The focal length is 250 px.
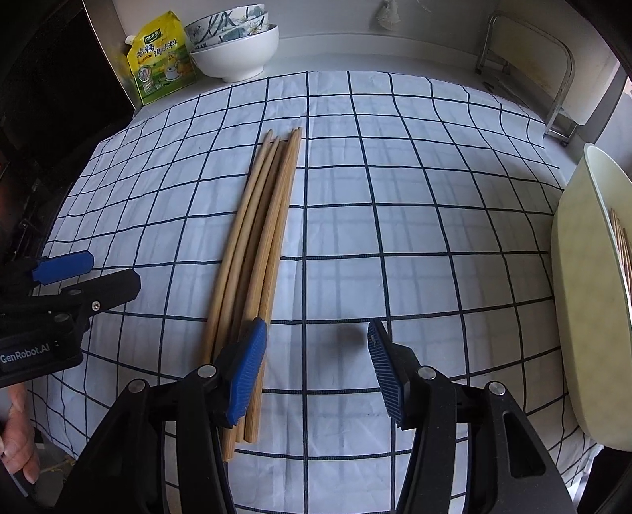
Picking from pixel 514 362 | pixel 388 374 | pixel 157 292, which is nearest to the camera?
pixel 388 374

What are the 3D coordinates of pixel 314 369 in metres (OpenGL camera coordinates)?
(-0.001, -0.059, -0.121)

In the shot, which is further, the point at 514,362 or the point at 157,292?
the point at 157,292

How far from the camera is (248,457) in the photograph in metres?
0.098

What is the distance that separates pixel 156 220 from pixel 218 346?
0.413 ft

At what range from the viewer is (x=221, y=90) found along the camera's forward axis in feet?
0.789

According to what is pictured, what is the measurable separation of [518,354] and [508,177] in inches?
6.24

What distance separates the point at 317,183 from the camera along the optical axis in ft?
0.573

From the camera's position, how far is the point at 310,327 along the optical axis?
131mm

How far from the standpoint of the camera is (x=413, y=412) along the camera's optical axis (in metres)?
0.062

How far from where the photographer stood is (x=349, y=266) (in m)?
0.145

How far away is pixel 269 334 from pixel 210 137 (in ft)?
0.677

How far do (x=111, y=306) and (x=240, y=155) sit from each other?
0.521 ft

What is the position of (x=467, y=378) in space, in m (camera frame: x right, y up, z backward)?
(0.087, -0.068, -0.108)

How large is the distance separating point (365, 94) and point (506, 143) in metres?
0.169

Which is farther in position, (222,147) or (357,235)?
(222,147)

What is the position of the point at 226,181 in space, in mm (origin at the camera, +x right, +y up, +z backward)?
(-72, 61, -184)

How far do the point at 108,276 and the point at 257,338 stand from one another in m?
0.088

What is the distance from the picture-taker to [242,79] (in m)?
0.288

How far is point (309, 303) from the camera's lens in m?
0.137

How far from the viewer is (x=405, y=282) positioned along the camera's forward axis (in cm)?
13.7

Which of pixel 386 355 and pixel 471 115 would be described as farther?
pixel 471 115

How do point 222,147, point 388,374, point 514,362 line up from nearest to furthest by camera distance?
point 388,374, point 514,362, point 222,147
